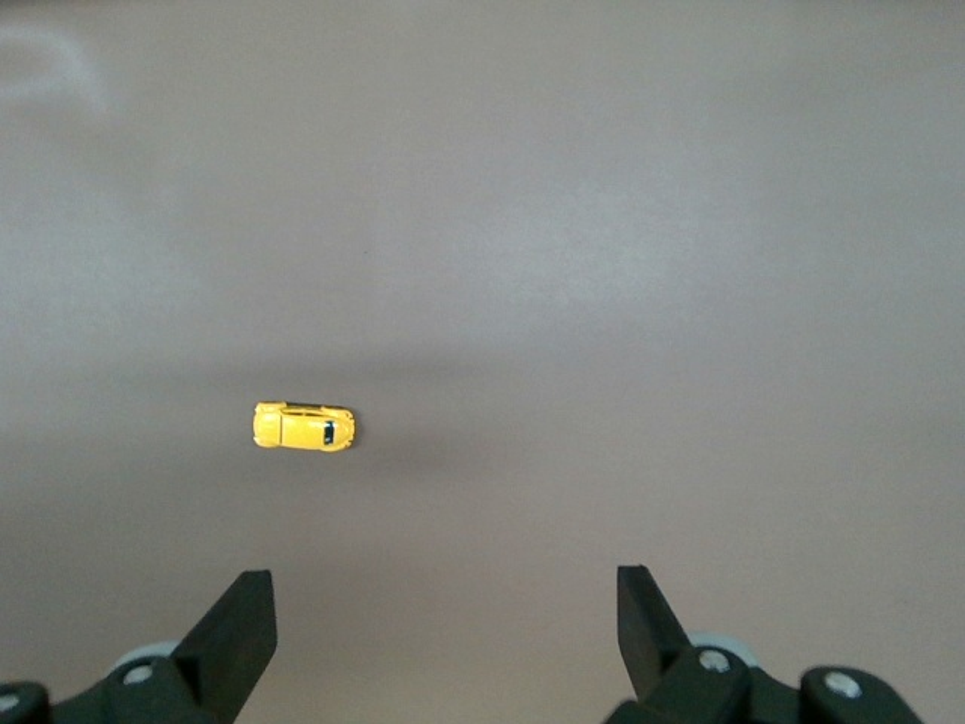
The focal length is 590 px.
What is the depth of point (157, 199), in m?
0.600
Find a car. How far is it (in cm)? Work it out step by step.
Position in the image: (302, 427)
Opposite edges: (252, 424), (356, 429)
Span in pixels = sqrt((356 - 252)^2 + (429 - 424)^2) = 104 px
Real span ≈ 10.6 cm
Depth = focal length * real span / span in pixels = 590 * 10.6 / 104 = 60.1 cm
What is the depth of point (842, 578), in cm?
63.5
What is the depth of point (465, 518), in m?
0.633
